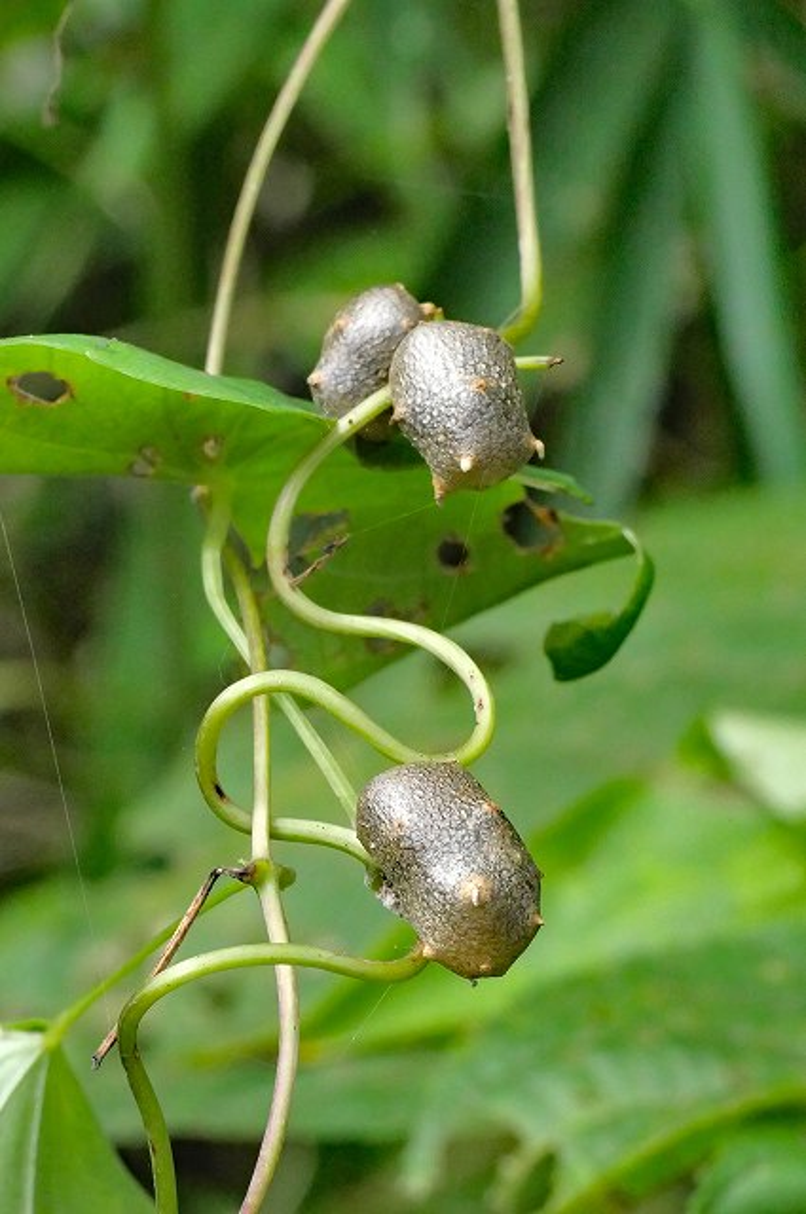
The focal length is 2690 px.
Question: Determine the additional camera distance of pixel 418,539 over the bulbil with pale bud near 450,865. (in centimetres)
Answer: 9.3 cm.

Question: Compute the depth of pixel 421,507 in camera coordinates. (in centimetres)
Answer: 41.3 cm.

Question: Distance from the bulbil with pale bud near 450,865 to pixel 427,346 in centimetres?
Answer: 7.3 cm.

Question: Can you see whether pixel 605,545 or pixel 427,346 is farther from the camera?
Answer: Pixel 605,545.

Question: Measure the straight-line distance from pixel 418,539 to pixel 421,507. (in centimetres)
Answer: 0.9 cm.

